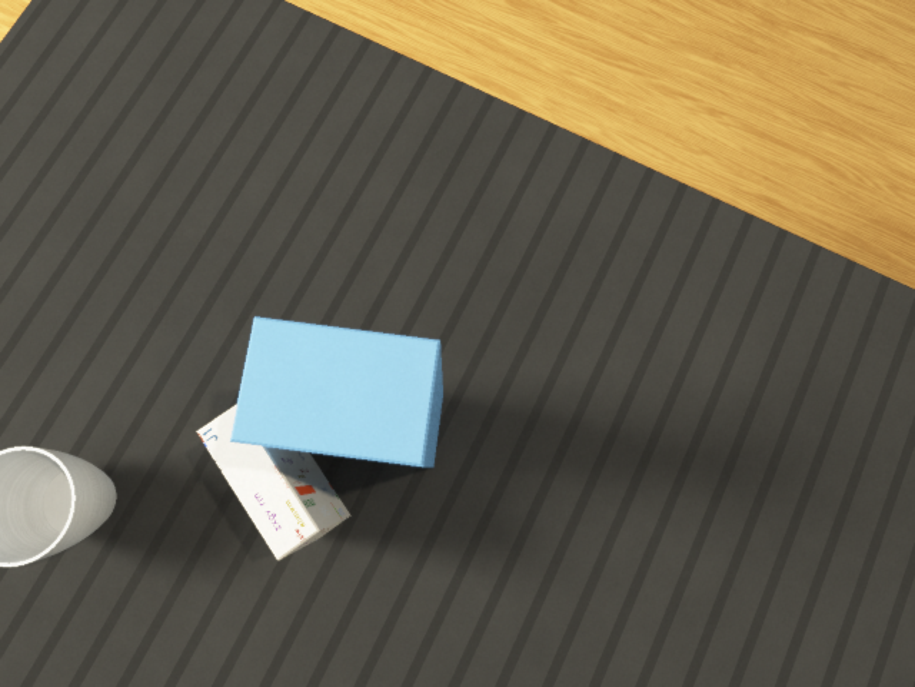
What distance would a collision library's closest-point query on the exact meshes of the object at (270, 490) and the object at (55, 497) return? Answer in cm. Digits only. 6.3
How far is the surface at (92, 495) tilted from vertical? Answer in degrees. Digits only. 6
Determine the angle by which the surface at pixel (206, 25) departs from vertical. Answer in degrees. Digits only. 90
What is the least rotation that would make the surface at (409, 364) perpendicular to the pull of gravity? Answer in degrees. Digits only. 0
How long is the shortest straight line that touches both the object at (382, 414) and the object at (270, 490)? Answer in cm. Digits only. 0.5
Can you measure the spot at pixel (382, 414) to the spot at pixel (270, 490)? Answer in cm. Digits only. 8.0
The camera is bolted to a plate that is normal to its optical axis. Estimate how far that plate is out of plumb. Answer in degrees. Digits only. 79
